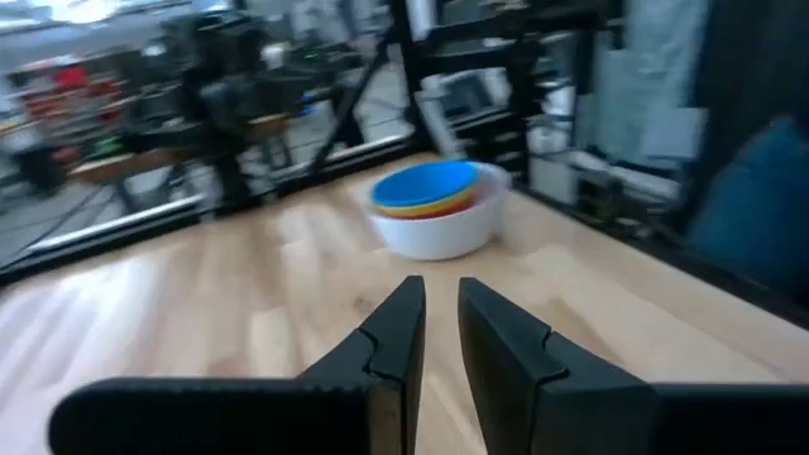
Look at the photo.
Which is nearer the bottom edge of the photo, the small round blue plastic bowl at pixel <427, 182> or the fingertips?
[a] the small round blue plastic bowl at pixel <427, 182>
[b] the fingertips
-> [b] the fingertips
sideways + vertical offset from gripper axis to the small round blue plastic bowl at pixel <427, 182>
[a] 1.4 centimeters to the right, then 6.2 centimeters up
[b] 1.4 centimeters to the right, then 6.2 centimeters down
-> [b] 1.4 centimeters to the right, then 6.2 centimeters down
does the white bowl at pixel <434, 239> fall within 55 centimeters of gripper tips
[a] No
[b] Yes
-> [b] Yes
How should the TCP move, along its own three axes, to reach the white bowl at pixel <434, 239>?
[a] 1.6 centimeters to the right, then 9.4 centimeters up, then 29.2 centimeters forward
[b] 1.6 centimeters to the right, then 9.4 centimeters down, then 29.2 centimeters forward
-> [b] 1.6 centimeters to the right, then 9.4 centimeters down, then 29.2 centimeters forward
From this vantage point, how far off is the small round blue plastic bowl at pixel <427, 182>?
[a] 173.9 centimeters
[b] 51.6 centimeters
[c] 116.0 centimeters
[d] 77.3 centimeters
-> [b] 51.6 centimeters
